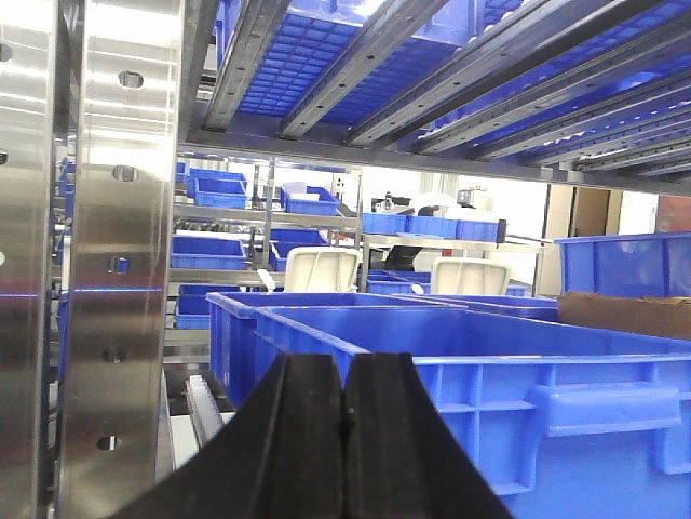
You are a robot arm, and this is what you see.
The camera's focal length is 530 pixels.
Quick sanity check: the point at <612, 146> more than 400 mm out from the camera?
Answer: Yes
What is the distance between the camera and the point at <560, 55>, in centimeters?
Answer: 68.6 cm.
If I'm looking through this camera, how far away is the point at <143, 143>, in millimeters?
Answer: I'd say 288 mm.
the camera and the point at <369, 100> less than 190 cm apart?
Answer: Yes
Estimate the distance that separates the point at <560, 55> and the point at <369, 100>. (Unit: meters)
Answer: ~0.336 m
